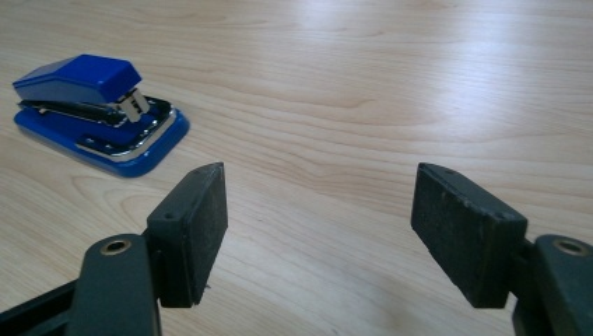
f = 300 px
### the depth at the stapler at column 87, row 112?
194 millimeters

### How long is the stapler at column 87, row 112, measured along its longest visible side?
112 millimeters

